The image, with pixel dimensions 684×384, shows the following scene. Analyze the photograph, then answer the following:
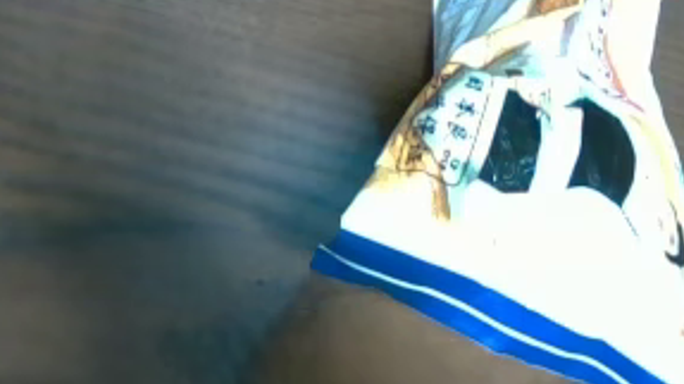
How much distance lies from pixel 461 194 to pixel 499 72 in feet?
0.098

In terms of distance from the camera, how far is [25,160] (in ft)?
0.601

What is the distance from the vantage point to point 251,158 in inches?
8.10

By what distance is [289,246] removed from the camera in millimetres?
200

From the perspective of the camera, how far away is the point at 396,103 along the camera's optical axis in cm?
23.0

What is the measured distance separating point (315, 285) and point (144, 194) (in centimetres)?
4.9

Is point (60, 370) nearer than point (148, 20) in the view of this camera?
Yes

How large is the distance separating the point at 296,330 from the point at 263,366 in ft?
0.042

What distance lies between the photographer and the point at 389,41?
0.238 m

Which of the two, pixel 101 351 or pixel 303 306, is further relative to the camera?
pixel 303 306

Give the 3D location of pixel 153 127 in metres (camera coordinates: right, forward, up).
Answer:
(-0.048, 0.199, 0.016)

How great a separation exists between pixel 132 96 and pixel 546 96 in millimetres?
103

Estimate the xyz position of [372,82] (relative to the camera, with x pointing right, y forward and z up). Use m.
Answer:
(0.009, 0.230, 0.031)

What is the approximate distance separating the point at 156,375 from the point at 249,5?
0.108m

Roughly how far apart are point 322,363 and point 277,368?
0.47 inches

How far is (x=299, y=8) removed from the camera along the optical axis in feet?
0.758

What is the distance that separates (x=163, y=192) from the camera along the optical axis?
0.633 ft

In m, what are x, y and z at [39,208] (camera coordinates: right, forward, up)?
(-0.071, 0.180, -0.004)

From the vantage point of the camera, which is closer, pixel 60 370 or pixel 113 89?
pixel 60 370

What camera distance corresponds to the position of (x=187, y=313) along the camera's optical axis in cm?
18.3

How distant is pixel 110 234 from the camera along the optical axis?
184 mm
